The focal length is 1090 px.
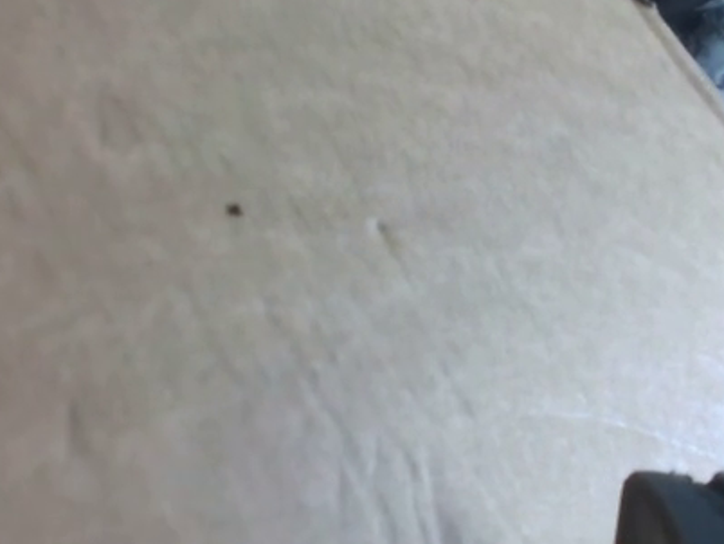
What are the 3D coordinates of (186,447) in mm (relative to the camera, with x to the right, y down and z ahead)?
(-17, 17, 105)

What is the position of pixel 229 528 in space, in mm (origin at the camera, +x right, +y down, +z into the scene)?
(-13, 25, 102)

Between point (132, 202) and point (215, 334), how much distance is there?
18mm

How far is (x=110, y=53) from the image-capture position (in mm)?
137

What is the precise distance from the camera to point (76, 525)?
9.2 centimetres

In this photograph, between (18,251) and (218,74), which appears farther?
(218,74)

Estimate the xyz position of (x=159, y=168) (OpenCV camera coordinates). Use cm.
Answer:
(-2.4, -1.2, 12.9)

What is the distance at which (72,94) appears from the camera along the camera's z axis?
127 mm

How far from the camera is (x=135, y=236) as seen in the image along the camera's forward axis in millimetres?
119

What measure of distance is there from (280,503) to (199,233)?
0.113ft

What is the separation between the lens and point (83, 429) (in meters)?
0.099

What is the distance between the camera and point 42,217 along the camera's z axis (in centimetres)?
11.2

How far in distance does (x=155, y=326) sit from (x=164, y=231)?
0.014 metres

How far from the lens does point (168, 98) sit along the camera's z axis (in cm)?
13.8

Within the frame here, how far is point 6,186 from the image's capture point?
0.112 metres

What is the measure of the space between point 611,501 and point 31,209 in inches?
3.22

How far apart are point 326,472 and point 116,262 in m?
0.032

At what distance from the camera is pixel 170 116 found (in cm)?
13.6
